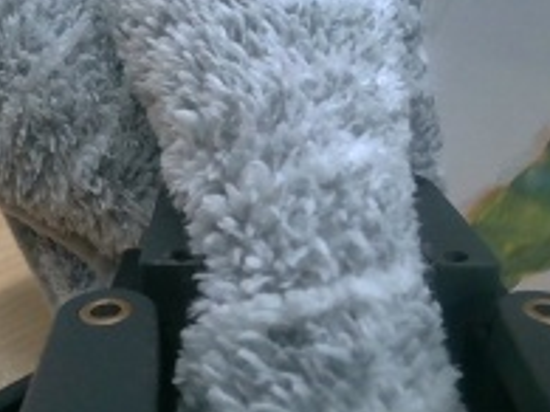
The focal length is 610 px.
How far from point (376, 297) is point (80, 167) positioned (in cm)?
5.1

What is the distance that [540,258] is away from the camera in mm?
149

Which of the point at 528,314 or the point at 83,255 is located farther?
the point at 83,255

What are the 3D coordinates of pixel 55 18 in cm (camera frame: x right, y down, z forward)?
(-3.3, -2.8, 9.1)

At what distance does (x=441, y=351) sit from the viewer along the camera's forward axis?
0.239 feet

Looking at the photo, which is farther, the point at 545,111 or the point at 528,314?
the point at 545,111

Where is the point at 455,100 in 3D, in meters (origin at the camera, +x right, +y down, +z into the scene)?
(0.028, -0.017, 0.098)

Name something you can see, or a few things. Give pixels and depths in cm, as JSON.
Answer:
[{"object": "cloth", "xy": [291, 241], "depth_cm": 7.0}]

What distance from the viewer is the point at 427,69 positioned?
93mm

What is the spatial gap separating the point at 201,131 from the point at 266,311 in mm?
24

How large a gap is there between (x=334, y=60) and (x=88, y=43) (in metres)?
0.04

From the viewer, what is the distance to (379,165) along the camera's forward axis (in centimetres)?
7.5

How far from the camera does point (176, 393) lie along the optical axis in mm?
71

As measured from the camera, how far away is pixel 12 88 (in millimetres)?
91

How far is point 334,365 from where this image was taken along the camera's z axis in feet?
0.22

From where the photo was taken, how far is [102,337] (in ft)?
0.22

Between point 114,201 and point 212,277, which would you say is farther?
point 114,201

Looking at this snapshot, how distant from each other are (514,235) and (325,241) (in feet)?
0.28
